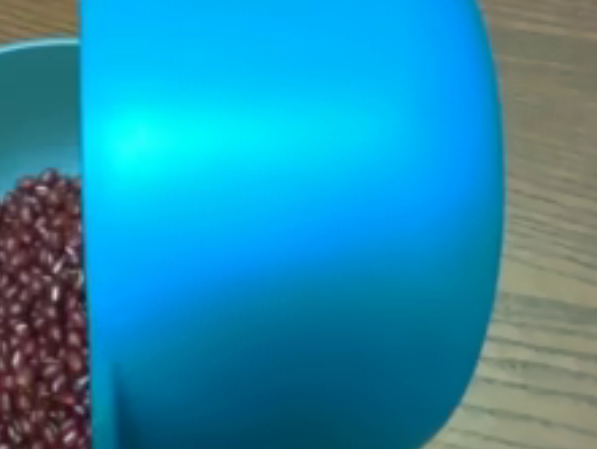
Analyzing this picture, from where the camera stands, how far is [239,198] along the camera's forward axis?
0.085 meters

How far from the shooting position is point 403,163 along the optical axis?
0.090 meters

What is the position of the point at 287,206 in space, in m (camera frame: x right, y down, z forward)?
(-0.001, -0.002, 0.086)

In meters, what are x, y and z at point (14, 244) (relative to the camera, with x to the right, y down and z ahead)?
(-0.098, 0.006, 0.293)

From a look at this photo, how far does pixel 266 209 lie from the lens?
8.5cm

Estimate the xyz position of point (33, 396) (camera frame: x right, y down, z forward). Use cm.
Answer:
(-8.6, 5.5, 27.2)

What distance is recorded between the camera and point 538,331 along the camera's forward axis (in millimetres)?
346

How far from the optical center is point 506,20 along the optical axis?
38.3 cm

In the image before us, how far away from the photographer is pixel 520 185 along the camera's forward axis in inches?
14.28

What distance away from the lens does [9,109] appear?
0.925 ft

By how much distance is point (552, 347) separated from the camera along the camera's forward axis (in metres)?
0.345

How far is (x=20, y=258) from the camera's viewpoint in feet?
0.952
